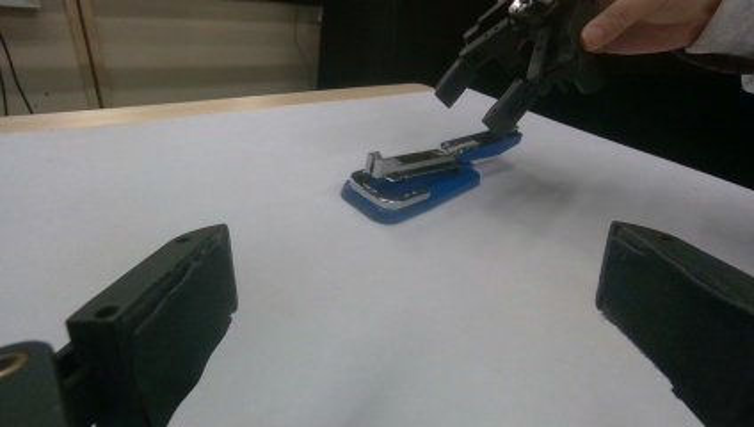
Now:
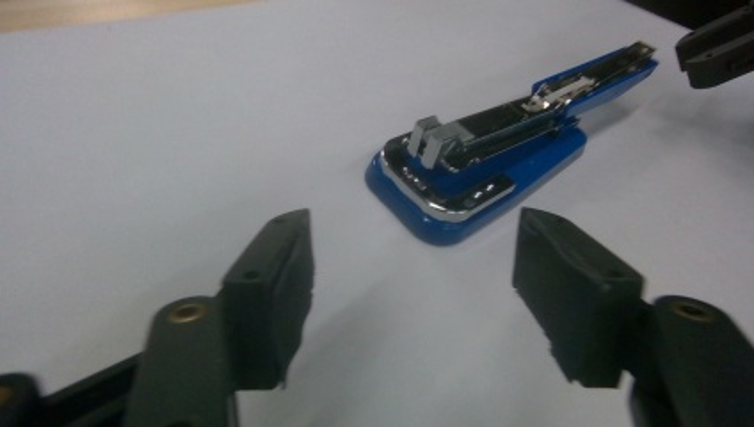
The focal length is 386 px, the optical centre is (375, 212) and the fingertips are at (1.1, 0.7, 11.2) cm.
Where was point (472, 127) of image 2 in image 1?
[401, 159]
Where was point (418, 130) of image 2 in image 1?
[370, 157]
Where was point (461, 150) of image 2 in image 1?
[396, 172]
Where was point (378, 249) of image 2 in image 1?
[348, 229]
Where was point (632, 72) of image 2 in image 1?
[503, 139]
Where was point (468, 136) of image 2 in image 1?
[399, 162]
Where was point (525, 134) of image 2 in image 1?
[436, 166]
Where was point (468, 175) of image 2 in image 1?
[402, 186]
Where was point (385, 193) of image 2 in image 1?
[352, 199]
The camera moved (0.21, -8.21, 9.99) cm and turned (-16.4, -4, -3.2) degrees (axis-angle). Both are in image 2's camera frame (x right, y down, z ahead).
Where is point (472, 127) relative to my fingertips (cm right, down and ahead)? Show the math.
Same point in image 1: (401, 159)
Lens distortion: small
With the camera's turn undone = (401, 159) rotated by (16.4, 4, 3.2) degrees = (438, 40)
Disparity in y = 40 - 127 = -87 px
Pixels from centre = 40 - 212 = -172 px
Depth = (focal length · move down - pixels from centre · move ahead) / disparity = (386 · (-8.21) - (-172) · 9.99) / (-87) = (-3169.06 - (-1718.28)) / (-87) = -1450.78 / (-87) = 16.7 cm
Right of the camera = (x - centre x) · depth / focal length = (472 - 375) · 16.7 / 386 = 4.2 cm
Down from the camera = (y - centre y) · depth / focal length = (127 - 212) · 16.7 / 386 = -3.7 cm
Offset = (right, down, depth) - fingertips = (4.2, -3.7, 16.7) - (1.1, 0.7, 11.2) = (3.1, -4.4, 5.5) cm
Would the fingertips close on that exact spot? no
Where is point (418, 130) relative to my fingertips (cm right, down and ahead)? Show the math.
Same point in image 1: (370, 157)
Lens distortion: small
With the camera's turn undone = (370, 157) rotated by (16.4, 4, 3.2) degrees = (405, 36)
Disparity in y = 36 - 130 = -94 px
Pixels from centre = 36 - 212 = -176 px
Depth = (focal length · move down - pixels from centre · move ahead) / disparity = (386 · (-8.21) - (-176) · 9.99) / (-94) = (-3169.06 - (-1758.24)) / (-94) = -1410.82 / (-94) = 15.0 cm
Right of the camera = (x - centre x) · depth / focal length = (418 - 375) · 15.0 / 386 = 1.7 cm
Down from the camera = (y - centre y) · depth / focal length = (130 - 212) · 15.0 / 386 = -3.2 cm
Offset = (right, down, depth) - fingertips = (1.7, -3.2, 15.0) - (1.1, 0.7, 11.2) = (0.6, -3.9, 3.8) cm
Would the fingertips close on that exact spot? no
